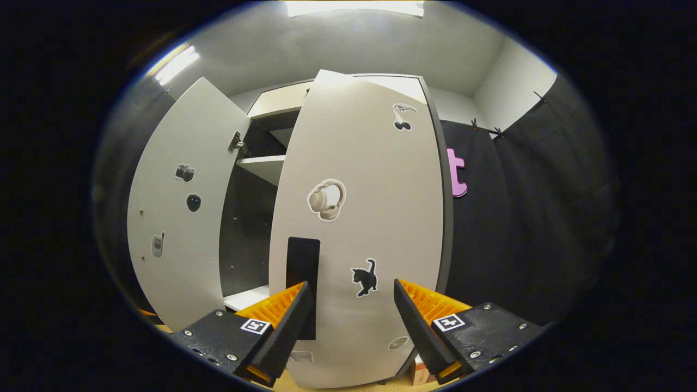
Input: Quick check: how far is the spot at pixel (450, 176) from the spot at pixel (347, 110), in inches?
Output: 8.9 in
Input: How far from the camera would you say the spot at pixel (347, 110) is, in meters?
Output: 0.270 m
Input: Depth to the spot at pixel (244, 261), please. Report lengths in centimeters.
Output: 45.4 cm
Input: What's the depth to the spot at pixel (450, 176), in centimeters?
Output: 27.4 cm
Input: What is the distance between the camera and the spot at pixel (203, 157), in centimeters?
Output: 28.3 cm
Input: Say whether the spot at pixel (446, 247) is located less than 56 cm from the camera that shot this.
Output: yes
